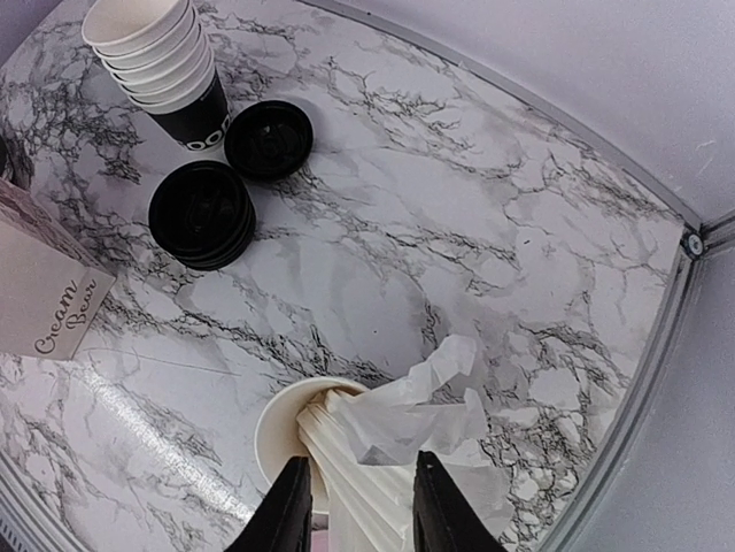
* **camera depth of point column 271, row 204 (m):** 0.377
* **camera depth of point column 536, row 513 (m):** 0.300
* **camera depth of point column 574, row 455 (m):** 0.311
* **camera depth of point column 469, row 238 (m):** 0.363
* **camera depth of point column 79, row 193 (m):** 0.392
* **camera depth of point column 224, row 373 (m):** 0.340
